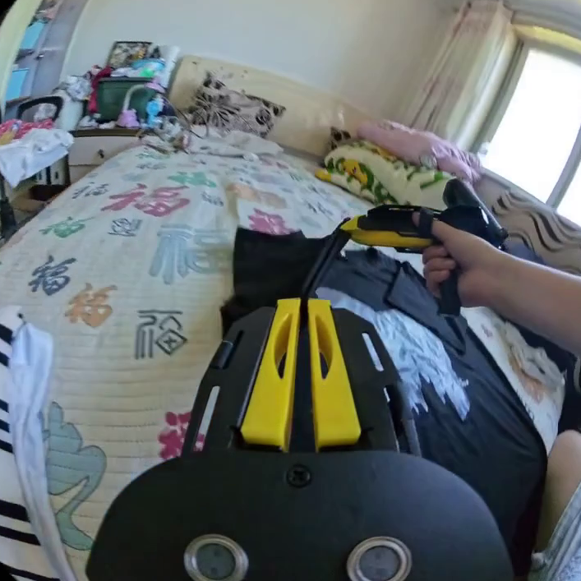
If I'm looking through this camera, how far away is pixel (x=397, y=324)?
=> 0.373 m
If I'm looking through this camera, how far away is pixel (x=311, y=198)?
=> 0.827 m
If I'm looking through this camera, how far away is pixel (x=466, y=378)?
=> 0.316 m
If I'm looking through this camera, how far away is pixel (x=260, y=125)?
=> 1.403 m
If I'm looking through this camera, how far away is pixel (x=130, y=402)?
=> 0.174 m
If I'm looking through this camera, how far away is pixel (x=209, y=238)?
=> 0.416 m
